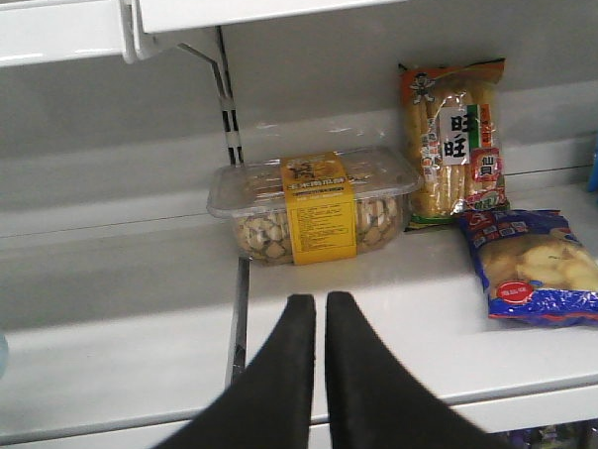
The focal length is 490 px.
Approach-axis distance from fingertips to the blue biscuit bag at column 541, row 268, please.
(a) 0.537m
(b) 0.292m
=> (b) 0.292m
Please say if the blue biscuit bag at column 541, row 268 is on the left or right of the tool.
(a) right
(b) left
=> (a) right
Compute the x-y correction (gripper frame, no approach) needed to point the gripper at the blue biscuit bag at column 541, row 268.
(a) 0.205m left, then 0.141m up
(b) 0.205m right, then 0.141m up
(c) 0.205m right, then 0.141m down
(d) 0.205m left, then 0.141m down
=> (c) 0.205m right, then 0.141m down
